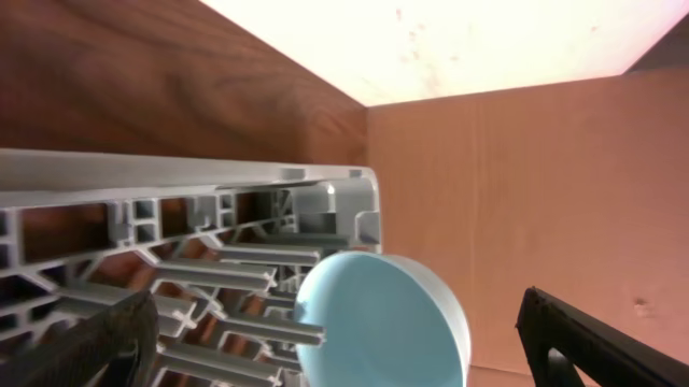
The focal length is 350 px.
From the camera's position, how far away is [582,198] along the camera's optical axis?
45.8cm

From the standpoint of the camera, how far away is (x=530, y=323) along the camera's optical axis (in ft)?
0.287

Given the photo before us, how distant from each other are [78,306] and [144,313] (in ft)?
0.343

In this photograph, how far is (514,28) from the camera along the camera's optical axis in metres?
0.315

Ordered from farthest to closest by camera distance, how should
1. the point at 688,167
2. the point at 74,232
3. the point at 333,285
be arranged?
the point at 688,167, the point at 333,285, the point at 74,232

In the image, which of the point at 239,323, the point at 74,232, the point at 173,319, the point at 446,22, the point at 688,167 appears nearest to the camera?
the point at 173,319

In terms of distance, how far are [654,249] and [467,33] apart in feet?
1.178

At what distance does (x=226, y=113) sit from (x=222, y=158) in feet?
0.126

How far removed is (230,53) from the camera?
0.294m

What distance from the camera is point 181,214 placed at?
0.747 feet

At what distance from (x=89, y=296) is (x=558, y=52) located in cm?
45.0

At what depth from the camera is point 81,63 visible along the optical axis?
184mm

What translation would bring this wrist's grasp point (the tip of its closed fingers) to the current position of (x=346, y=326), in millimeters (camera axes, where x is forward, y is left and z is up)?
(143, -4, -57)

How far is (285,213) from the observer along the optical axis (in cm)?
33.2

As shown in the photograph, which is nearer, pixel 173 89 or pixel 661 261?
pixel 173 89

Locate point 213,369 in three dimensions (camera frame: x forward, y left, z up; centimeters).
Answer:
(20.5, 7.5, -10.5)

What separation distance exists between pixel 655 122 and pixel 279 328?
19.66 inches

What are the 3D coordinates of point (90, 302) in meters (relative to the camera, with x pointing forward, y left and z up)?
(0.160, 0.116, -0.051)

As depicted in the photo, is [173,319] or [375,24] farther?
[375,24]

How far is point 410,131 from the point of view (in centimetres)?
56.2

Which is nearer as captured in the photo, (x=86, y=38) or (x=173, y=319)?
(x=173, y=319)

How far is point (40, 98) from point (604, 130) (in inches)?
22.12

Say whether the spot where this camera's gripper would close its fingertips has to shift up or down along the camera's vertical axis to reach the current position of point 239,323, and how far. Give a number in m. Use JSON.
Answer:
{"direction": "down", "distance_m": 0.060}

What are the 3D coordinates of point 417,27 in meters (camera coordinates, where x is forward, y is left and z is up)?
(0.312, -0.068, 0.148)

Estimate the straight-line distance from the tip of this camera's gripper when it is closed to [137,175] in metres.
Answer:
0.080

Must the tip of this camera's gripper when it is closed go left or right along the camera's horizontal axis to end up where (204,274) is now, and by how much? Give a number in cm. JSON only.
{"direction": "left", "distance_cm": 7.9}

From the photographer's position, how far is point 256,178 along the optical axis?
0.180m
